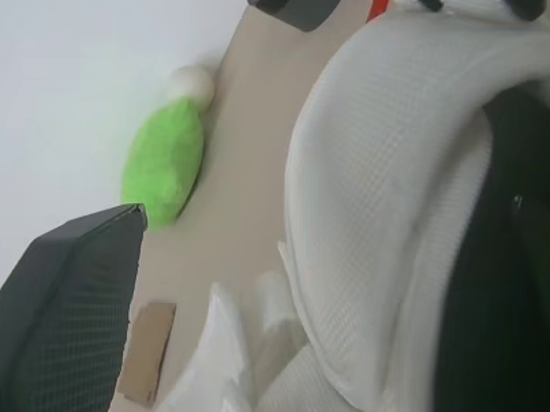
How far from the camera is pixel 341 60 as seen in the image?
4.89 inches

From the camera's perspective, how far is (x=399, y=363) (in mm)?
96

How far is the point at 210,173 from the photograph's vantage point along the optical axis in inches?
15.87

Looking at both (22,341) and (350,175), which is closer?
(22,341)

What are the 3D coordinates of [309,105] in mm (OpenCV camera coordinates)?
(9, -25, 132)

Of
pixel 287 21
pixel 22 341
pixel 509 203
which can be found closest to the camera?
pixel 22 341

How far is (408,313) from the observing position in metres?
0.096

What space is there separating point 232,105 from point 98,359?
1.138 ft

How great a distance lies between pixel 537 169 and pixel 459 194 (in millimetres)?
14

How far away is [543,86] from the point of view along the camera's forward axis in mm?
97

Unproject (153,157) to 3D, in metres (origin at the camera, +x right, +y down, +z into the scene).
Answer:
(-0.096, -0.039, 0.428)

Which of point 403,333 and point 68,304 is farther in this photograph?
point 403,333

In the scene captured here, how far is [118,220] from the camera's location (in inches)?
3.53

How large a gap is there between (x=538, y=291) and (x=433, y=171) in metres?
0.026

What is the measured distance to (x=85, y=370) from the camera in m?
0.074

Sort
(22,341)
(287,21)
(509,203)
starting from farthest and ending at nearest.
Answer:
1. (287,21)
2. (509,203)
3. (22,341)

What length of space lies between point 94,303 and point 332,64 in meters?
0.080

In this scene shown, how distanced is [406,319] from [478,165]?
3.1 cm

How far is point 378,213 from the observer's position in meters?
0.099

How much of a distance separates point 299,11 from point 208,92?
0.158 meters

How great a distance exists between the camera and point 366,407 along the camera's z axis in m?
0.105

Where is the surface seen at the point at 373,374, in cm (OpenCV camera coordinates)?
(1.8, 3.1, 10.0)

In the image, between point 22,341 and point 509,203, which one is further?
point 509,203
